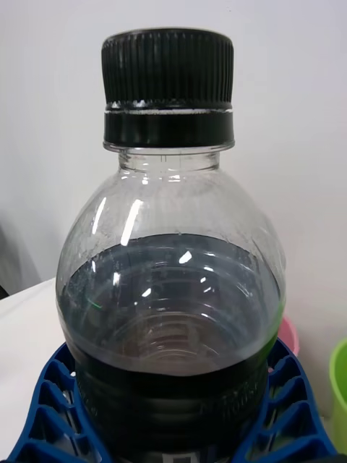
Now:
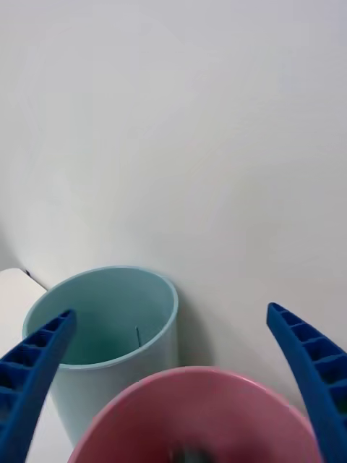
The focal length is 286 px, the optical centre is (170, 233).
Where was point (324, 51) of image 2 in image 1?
[277, 119]
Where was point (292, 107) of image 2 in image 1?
[265, 145]
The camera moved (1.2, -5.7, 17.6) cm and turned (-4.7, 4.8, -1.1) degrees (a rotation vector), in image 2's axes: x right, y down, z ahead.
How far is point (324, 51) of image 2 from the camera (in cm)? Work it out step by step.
In image 1: (277, 119)
Lens distortion: small
Without the rotation = (277, 119) rotated by (4.7, -4.8, 1.1) degrees = (256, 96)
Shift in x = 256 - 324 = -68 px
Pixels from centre = 256 - 170 = 86 px
Depth = (focal length * move right - pixels from centre * move ahead) / shift = (286 * 1.2 - 86 * 17.6) / (-68) = (343.2 - 1513.6) / (-68) = -1170.4 / (-68) = 17.2 cm
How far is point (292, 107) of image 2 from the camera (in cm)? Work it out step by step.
In image 1: (265, 145)
Lens distortion: small
Without the rotation = (265, 145) rotated by (4.7, -4.8, 1.1) degrees = (243, 123)
Shift in x = 243 - 292 = -49 px
Pixels from centre = 243 - 170 = 73 px
Depth = (focal length * move right - pixels from centre * move ahead) / shift = (286 * 1.2 - 73 * 17.6) / (-49) = (343.2 - 1284.8) / (-49) = -941.6 / (-49) = 19.2 cm
